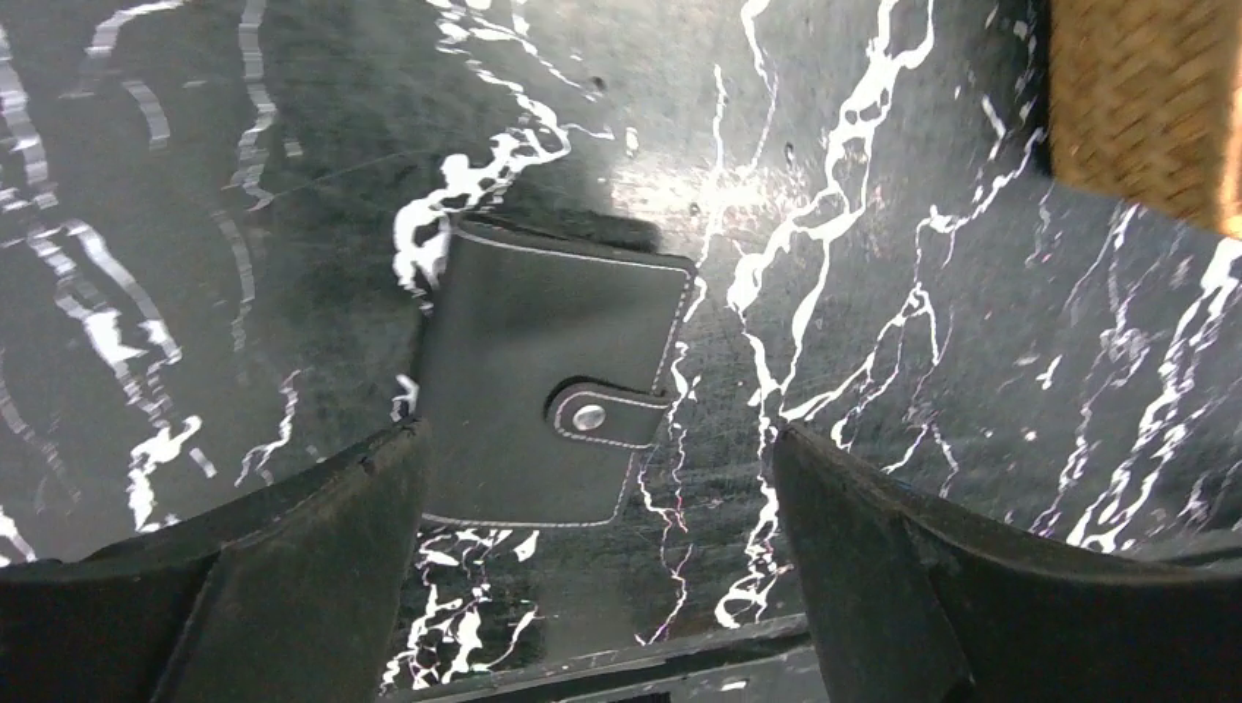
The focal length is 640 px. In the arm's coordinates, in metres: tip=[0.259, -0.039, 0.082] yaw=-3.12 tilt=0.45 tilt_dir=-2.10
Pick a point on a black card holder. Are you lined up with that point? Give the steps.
Black card holder: at (545, 350)
Spot straight below the gripper: (564, 347)
Offset right in the image: about -0.005 m
Offset up in the image: about -0.001 m
Image right, in the arm's axes = (cos(yaw), sin(yaw)) = (cos(-3.12), sin(-3.12)) = (-1.000, -0.022)
Image up, in the arm's axes = (-sin(yaw), cos(yaw)) = (0.022, -1.000)
Move = offset right * image right + offset up * image up = -0.005 * (-1.000, -0.022) + (-0.001) * (0.022, -1.000) = (0.005, 0.001) m
Goal = tip + move = (0.259, -0.039) + (0.005, 0.001) = (0.264, -0.038) m
Distance to move = sqrt(0.005^2 + 0.001^2) = 0.005 m
Lined up (within 0.02 m)? 0.005 < 0.02, so yes
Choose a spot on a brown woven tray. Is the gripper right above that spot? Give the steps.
Brown woven tray: at (1144, 135)
Spot straight below the gripper: (564, 347)
Offset right in the image: about 0.161 m
Offset up in the image: about 0.059 m
Image right, in the arm's axes = (cos(yaw), sin(yaw)) = (cos(-3.12), sin(-3.12)) = (-1.000, -0.022)
Image up, in the arm's axes = (-sin(yaw), cos(yaw)) = (0.022, -1.000)
Move = offset right * image right + offset up * image up = 0.161 * (-1.000, -0.022) + 0.059 * (0.022, -1.000) = (-0.160, -0.063) m
Goal = tip + move = (0.259, -0.039) + (-0.160, -0.063) = (0.099, -0.102) m
Distance to move = sqrt((-0.160)^2 + (-0.063)^2) = 0.172 m
Lined up (within 0.02 m)? 0.172 >= 0.02, so no
